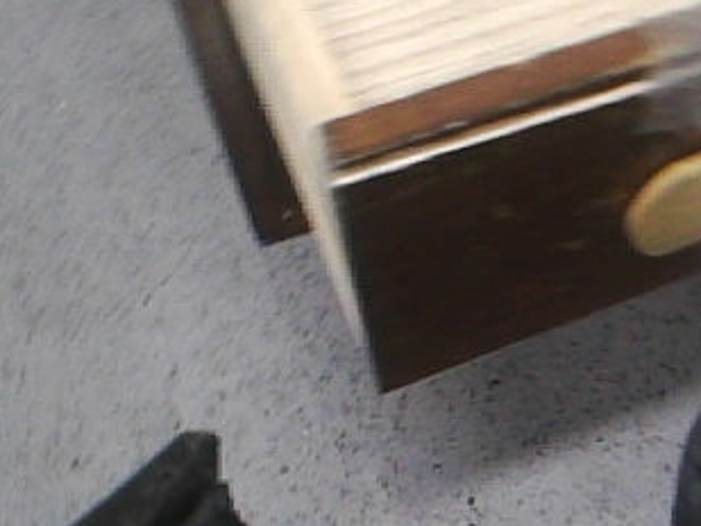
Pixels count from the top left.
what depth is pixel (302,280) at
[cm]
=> 39.4 cm.
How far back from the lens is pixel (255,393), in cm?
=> 37.1 cm.
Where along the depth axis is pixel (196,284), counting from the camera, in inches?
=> 15.7 in.
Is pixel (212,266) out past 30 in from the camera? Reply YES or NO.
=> NO.
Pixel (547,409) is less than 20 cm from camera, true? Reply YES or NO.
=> NO.
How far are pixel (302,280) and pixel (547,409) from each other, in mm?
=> 99 mm.
